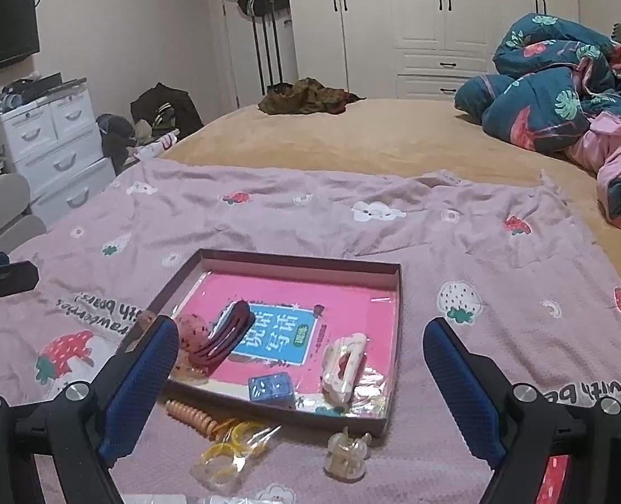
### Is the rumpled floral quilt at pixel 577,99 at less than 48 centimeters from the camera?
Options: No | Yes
No

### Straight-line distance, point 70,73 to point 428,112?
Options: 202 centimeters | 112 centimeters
202 centimeters

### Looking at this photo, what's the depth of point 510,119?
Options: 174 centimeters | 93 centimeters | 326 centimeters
93 centimeters

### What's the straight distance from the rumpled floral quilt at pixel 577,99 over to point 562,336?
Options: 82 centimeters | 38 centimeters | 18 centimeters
82 centimeters

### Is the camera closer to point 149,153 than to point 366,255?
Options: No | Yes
No

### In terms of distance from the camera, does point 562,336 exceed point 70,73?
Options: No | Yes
No

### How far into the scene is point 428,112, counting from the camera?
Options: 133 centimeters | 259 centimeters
133 centimeters

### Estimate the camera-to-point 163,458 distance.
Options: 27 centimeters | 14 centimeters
27 centimeters

